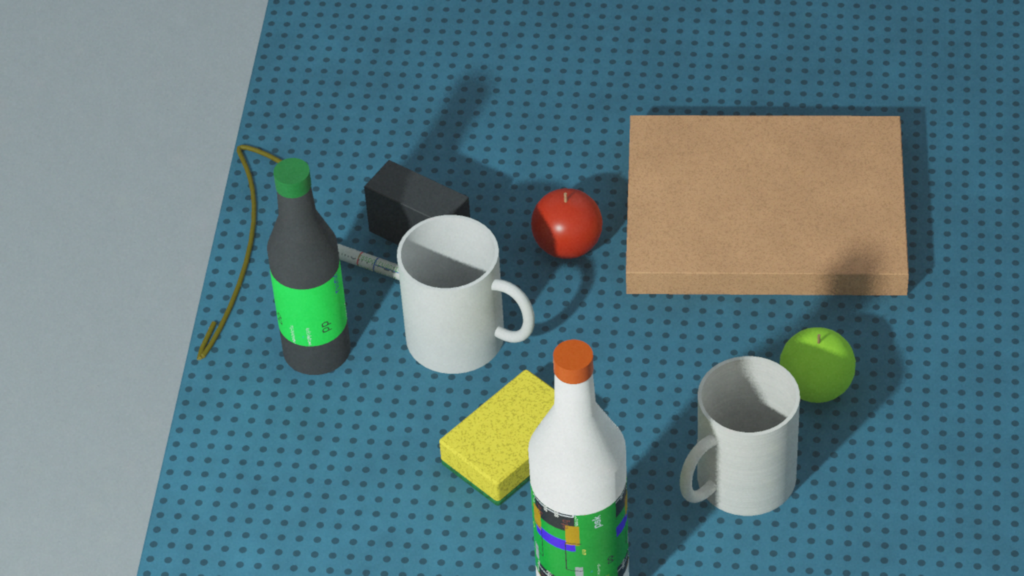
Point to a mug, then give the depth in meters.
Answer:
[735, 455], 2.516 meters

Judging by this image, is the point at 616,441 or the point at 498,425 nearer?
the point at 616,441

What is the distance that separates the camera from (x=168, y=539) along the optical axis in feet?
8.481

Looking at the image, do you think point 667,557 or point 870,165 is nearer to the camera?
point 667,557

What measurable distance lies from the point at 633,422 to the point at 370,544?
25.5 cm

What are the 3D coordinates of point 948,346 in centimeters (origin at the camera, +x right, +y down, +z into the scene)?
(38.2, 5.2, 268.6)

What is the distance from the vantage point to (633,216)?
9.060ft

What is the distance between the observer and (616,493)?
2399mm

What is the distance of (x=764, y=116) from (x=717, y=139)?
52 mm

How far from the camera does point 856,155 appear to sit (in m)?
2.799

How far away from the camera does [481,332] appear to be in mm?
2660

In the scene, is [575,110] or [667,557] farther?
[575,110]

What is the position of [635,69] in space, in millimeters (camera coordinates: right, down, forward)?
(117, -209, 2925)

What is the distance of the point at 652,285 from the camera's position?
8.957 feet

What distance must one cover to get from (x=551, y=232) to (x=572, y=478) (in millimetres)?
415

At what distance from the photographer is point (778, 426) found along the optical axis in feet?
8.195

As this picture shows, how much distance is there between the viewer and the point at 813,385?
8.572 ft

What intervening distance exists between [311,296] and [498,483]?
228mm
